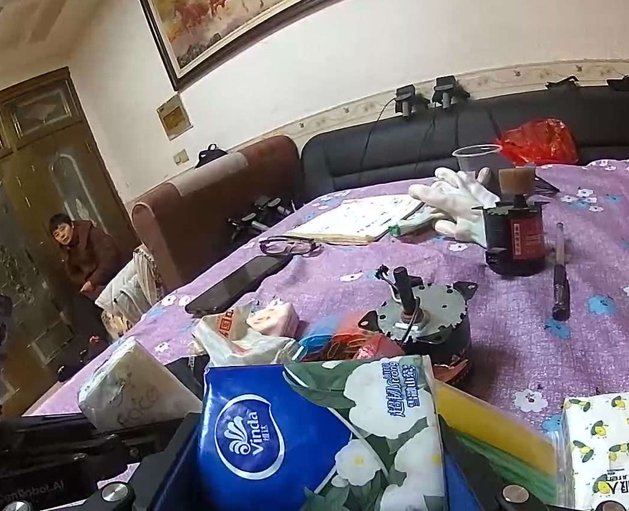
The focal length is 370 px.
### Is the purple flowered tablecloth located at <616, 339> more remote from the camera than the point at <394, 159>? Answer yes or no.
No.

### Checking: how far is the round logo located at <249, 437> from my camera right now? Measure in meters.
About 0.09 meters.

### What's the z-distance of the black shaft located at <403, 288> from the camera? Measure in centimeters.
About 20 centimeters.

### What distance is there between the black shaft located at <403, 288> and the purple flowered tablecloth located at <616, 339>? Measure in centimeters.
About 16 centimeters.

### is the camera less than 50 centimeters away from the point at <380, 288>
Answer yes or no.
Yes.

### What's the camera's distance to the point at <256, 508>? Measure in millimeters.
About 78 millimeters.

